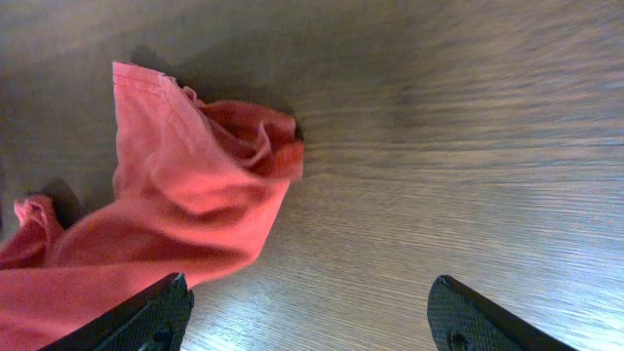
From the camera's point of view, is the spot at 309,286 more than 0.4 meters away?
(A) No
(B) Yes
A
How far is the spot at 487,64 from where the picture was taken?
(A) 0.127 meters
(B) 0.058 meters
A
What's the 3D distance the spot at 563,198 to the spot at 81,214?
(A) 0.864 meters
(B) 0.575 meters
(C) 0.383 meters
(D) 1.296 meters
C
Distance, the spot at 556,95 to the spot at 556,205?
(A) 0.043 meters
(B) 0.084 meters
A
